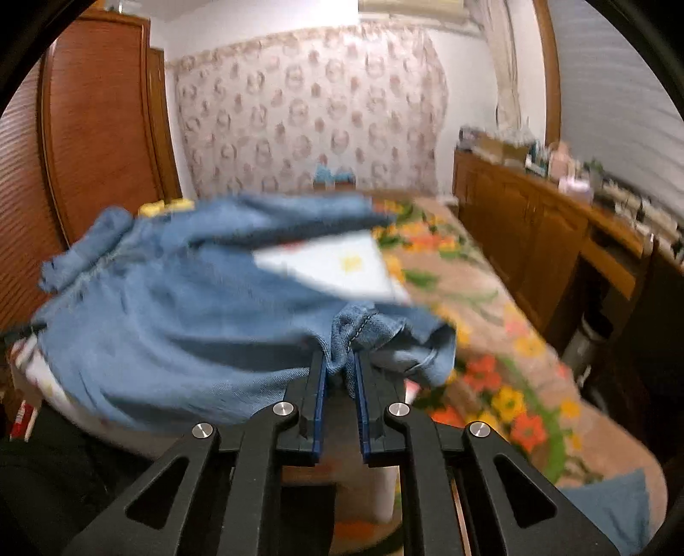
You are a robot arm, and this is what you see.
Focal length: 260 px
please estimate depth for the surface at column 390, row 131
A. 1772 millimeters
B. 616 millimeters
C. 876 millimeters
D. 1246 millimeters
A.
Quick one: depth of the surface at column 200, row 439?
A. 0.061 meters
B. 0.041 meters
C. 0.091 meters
A.
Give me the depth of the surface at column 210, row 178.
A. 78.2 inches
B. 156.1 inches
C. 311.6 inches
A.
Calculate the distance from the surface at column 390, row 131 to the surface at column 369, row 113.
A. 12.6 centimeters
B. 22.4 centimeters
B.
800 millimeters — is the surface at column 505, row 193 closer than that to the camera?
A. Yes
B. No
B.
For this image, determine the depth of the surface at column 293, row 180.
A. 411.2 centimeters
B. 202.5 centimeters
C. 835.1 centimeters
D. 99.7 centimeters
B.
